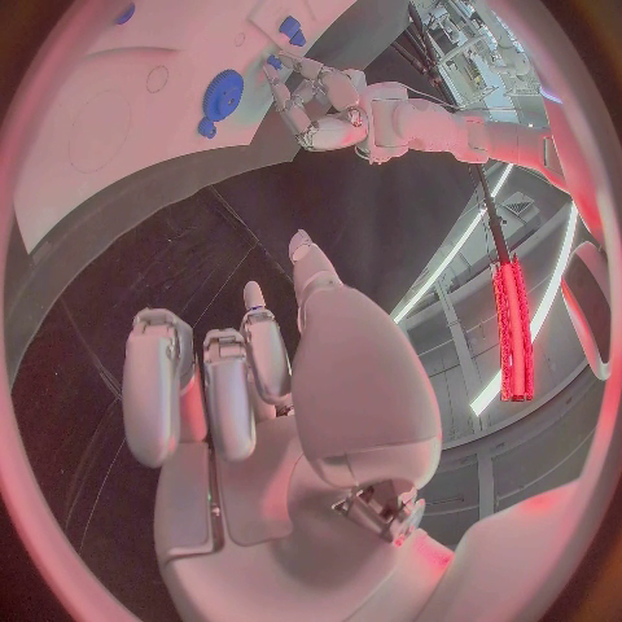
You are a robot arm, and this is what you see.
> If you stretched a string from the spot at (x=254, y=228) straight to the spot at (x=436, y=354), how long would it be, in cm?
281.7
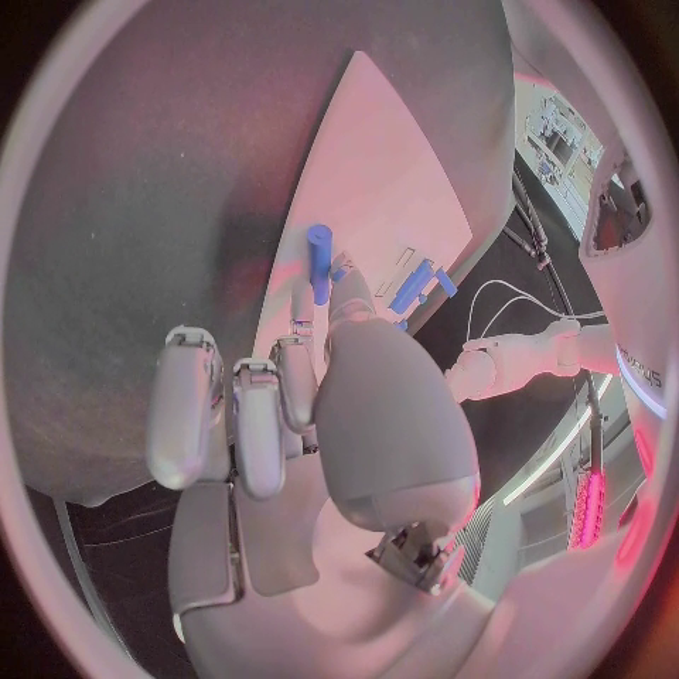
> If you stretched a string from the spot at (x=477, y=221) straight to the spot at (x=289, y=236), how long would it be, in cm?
36.2
